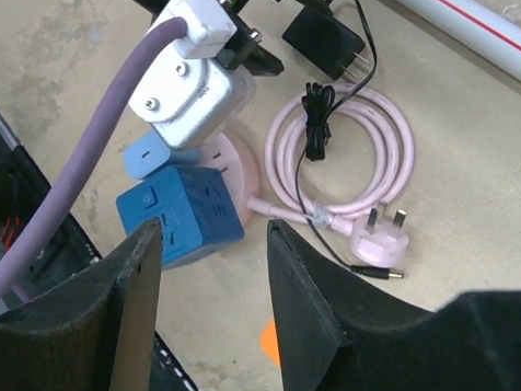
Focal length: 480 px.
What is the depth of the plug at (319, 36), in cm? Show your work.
Actual size ≈ 5.4 cm
Endpoints: (296, 18), (353, 64)
Apparent size = √((353 − 296)² + (64 − 18)²) = 73 px
Depth = focal length × actual size ÷ apparent size = 480 × 5.4 ÷ 73 = 35.5 cm
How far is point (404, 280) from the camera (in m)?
0.325
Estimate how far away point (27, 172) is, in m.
0.511
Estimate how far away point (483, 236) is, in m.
0.304
